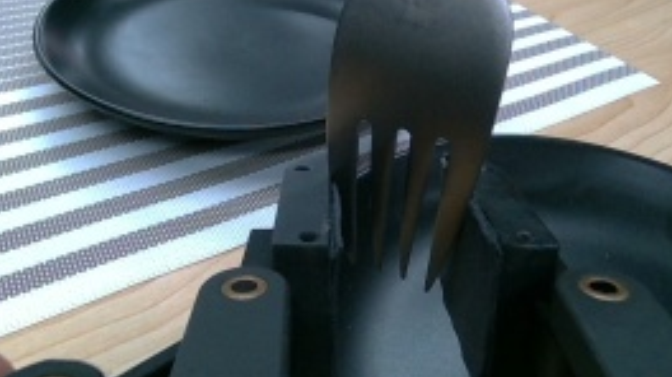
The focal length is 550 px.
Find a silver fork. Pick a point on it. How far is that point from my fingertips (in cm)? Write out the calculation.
Where the fingertips would meet: at (386, 206), depth ≈ 11.4 cm
Silver fork: at (426, 24), depth ≈ 7.8 cm
Forward = object depth - fingertip depth = 7.8 - 11.4 = -3.6 cm
Right of the fingertips ≈ 0.3 cm
Down from the fingertips ≈ -2.8 cm
Straight-line distance = sqrt(forward^2 + right^2 + down^2) = sqrt((-3.6)^2 + 0.3^2 + (-2.8)^2) = 4.6 cm
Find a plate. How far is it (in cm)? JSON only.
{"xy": [184, 36], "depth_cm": 32.2}
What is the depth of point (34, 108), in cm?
27.2
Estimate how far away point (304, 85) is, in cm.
29.6
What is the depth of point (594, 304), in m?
0.067
